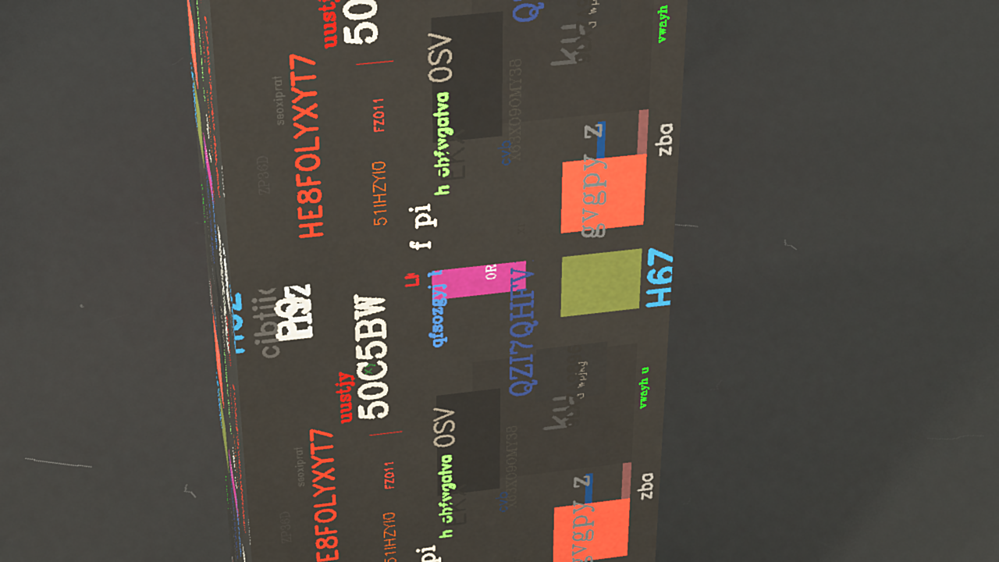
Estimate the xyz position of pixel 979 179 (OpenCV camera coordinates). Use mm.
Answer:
(126, -27, 616)

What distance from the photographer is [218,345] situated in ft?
1.421

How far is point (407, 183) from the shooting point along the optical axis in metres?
0.353

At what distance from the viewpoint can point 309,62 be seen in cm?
33.8

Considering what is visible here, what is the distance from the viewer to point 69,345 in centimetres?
55.5

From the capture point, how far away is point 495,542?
398mm

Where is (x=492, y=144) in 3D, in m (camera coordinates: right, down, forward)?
(-0.001, -0.021, 0.352)

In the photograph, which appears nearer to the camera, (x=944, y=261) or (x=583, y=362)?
(x=583, y=362)

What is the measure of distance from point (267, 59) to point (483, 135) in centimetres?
3.6

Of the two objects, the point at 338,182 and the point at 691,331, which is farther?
the point at 691,331

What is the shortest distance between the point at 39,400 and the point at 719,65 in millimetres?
228

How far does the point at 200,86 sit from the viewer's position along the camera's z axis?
38.9cm

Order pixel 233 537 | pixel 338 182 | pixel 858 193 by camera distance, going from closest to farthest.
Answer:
pixel 338 182 → pixel 233 537 → pixel 858 193

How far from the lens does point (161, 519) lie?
50.4 centimetres

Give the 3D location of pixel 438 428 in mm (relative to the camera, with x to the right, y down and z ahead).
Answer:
(-10, 24, 382)

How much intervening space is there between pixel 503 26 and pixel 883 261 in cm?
26.4

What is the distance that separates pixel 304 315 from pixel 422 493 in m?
0.043

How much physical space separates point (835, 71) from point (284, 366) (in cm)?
32.8

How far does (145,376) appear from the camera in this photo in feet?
1.789

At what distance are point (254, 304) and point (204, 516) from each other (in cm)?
15.4

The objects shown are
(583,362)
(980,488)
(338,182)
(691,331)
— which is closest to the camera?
(338,182)

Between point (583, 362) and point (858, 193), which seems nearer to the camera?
point (583, 362)

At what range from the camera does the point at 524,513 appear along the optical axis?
0.396 meters
